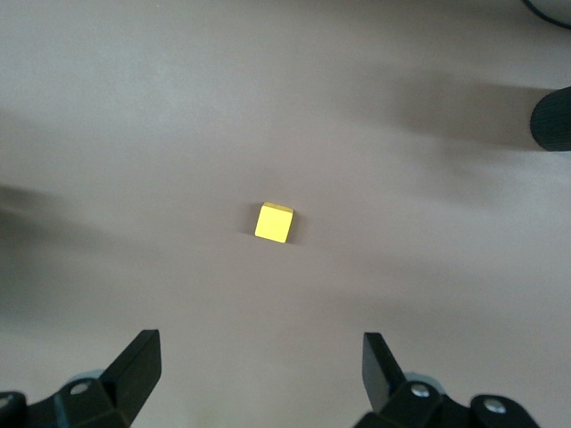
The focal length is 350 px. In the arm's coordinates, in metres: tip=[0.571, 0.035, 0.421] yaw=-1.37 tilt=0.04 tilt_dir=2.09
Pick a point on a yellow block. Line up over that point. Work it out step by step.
Yellow block: pixel (274, 222)
Where the gripper would land: (288, 222)
Error right in the picture: about -0.021 m
Error up in the picture: about 0.000 m
Picture right, in the arm's axes = (cos(yaw), sin(yaw)) = (cos(-1.37), sin(-1.37)) = (0.199, -0.980)
Picture up, in the arm's axes = (-sin(yaw), cos(yaw)) = (0.980, 0.199)
Move = error right * picture right + error up * picture up = -0.021 * (0.199, -0.980) + 0.000 * (0.980, 0.199) = (-0.004, 0.021) m
Target = tip + move = (0.571, 0.035) + (-0.004, 0.021) = (0.567, 0.056) m
Length of the move = sqrt((-0.004)^2 + 0.021^2) = 0.021 m
Lined up before moving (within 0.02 m)? 0.021 >= 0.02, so no
